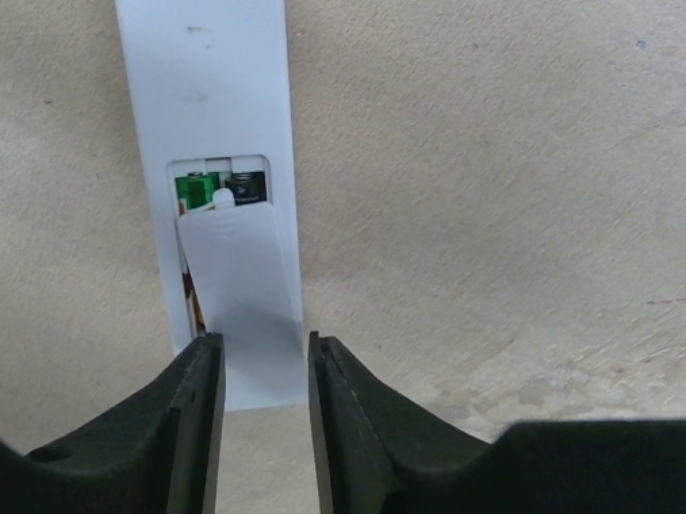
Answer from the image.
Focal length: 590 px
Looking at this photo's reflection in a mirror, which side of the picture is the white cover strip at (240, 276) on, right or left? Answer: Right.
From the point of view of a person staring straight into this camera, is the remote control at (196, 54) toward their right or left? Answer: Right.
